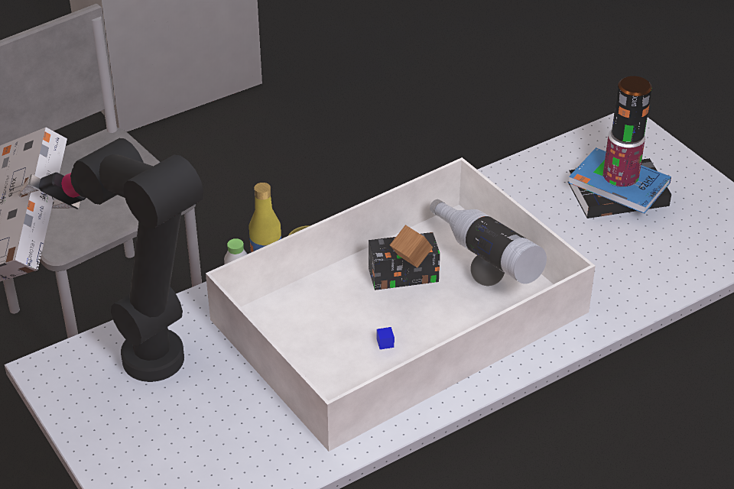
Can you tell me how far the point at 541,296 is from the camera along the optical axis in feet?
8.69

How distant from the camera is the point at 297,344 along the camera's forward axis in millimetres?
2712

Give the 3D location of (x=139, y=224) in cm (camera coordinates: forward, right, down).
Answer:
(238.2, -37.2, -3.3)

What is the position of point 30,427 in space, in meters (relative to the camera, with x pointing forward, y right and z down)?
(3.797, -0.876, 0.477)

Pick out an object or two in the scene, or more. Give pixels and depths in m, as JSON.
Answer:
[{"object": "box", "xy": [398, 268], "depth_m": 2.795}, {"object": "cube", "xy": [411, 246], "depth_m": 2.723}]

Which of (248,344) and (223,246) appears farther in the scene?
(223,246)

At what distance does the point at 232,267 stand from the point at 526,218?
1.894 ft

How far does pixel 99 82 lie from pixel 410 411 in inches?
66.27

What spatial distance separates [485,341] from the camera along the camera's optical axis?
8.596 ft

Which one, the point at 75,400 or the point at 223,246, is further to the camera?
the point at 223,246

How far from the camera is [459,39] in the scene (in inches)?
203.48

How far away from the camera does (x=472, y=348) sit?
2609 mm

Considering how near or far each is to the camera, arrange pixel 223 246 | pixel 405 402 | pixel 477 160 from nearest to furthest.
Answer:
pixel 405 402, pixel 223 246, pixel 477 160

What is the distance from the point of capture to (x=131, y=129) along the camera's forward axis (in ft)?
15.61

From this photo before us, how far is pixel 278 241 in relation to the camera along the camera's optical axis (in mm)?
2753

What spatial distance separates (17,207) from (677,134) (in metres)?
2.64

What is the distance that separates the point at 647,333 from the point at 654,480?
1008 millimetres

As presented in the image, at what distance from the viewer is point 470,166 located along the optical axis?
115.15 inches
